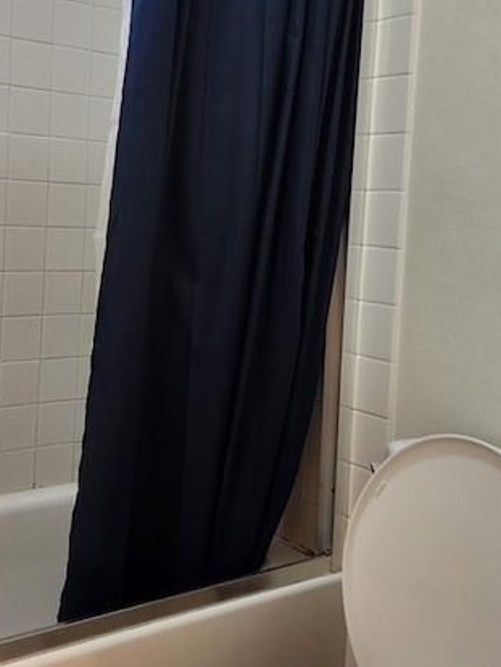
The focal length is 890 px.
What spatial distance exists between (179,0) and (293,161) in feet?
1.29

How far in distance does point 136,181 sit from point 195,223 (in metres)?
0.17

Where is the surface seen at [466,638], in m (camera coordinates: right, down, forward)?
(0.33, 0.48, 1.49)

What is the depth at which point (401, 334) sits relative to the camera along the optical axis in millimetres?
1804

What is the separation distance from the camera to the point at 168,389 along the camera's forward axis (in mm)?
1756

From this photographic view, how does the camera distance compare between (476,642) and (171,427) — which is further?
(171,427)

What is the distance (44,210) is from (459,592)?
131 centimetres

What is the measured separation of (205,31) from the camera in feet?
5.32

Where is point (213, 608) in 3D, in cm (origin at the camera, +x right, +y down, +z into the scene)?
(-7, 51, 171)

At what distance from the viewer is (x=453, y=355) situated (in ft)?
5.62

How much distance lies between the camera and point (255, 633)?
5.78 ft

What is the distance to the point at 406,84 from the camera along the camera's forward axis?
5.76ft

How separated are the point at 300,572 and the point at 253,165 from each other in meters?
0.84

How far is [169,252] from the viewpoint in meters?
1.69

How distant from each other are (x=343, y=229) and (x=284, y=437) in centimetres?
45

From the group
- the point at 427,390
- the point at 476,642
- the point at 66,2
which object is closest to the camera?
the point at 476,642

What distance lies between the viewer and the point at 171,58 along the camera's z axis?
155cm

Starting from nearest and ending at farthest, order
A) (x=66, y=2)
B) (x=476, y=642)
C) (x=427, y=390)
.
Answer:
1. (x=476, y=642)
2. (x=427, y=390)
3. (x=66, y=2)

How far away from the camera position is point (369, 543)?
161 cm

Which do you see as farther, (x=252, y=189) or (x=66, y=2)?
(x=66, y=2)

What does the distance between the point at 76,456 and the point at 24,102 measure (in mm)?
933

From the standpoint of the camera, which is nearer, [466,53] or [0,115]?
[466,53]

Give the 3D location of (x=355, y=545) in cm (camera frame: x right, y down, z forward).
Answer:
(18, 37, 163)
